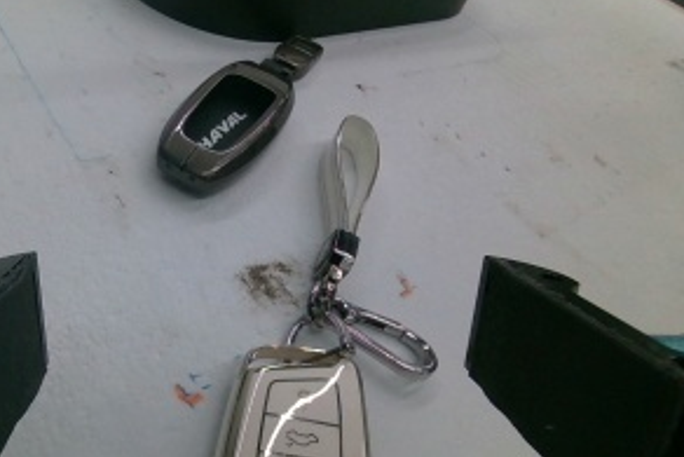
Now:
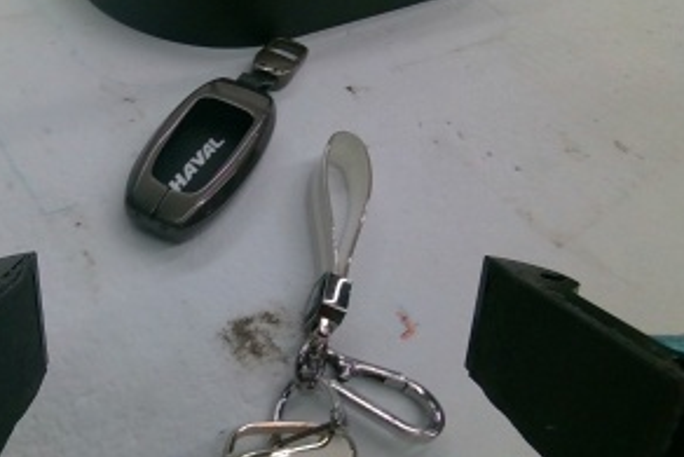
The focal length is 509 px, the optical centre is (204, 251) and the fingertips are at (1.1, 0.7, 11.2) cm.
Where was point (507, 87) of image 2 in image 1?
[500, 101]
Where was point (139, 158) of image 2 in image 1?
[170, 121]
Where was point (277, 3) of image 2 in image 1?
[297, 6]
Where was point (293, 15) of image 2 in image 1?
[311, 19]
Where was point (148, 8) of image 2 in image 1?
out of view
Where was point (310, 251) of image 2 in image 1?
[321, 217]
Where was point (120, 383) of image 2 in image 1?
[147, 307]
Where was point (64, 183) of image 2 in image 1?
[99, 137]
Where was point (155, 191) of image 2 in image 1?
[186, 146]
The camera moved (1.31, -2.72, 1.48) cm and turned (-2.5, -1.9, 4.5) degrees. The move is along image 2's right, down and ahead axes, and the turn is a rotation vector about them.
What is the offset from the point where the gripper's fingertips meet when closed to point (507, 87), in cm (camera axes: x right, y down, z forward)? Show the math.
Match in image 1: (500, 101)
Lens distortion: small
Without the rotation = (500, 101) rotated by (2.5, 1.9, -4.5) degrees = (514, 49)
Shift in y = 49 - 87 = -38 px
Pixels from centre = 49 - 251 = -202 px
Depth = (focal length × move down - pixels from centre × move ahead) / shift = (509 × (-2.72) - (-202) × 1.48) / (-38) = (-1384.48 - (-298.96)) / (-38) = -1085.52 / (-38) = 28.6 cm
Right of the camera ≈ 17.2 cm
Down from the camera ≈ -9.3 cm
From the fingertips = (right, down, depth) - fingertips = (17.2, -9.3, 28.6) - (1.1, 0.7, 11.2) = (16.1, -10.0, 17.4) cm
Would closing now pinch that exact spot? no
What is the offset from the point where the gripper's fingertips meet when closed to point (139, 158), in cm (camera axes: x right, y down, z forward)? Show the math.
Match in image 1: (170, 121)
Lens distortion: small
Without the rotation = (170, 121) rotated by (2.5, 1.9, -4.5) degrees = (176, 100)
Shift in y = 100 - 158 = -58 px
Pixels from centre = 100 - 251 = -151 px
Depth = (focal length × move down - pixels from centre × move ahead) / shift = (509 × (-2.72) - (-151) × 1.48) / (-58) = (-1384.48 - (-223.48)) / (-58) = -1161 / (-58) = 20.0 cm
Right of the camera = (x - centre x) × depth / focal length = (139 - 204) × 20.0 / 509 = -2.6 cm
Down from the camera = (y - centre y) × depth / focal length = (158 - 251) × 20.0 / 509 = -3.7 cm
From the fingertips = (right, down, depth) - fingertips = (-2.6, -3.7, 20.0) - (1.1, 0.7, 11.2) = (-3.7, -4.4, 8.8) cm
Would closing now pinch that exact spot? no
